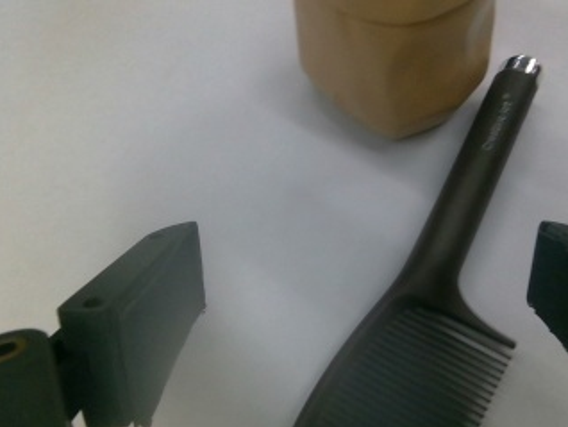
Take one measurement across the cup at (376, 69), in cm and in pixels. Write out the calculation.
Physical size ≈ 7.7 cm
Edge pixels: (304, 69), (486, 69)
Apparent size = 486 - 304 = 182 px
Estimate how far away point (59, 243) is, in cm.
16.8
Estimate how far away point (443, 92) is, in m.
0.152
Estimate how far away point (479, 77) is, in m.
0.161
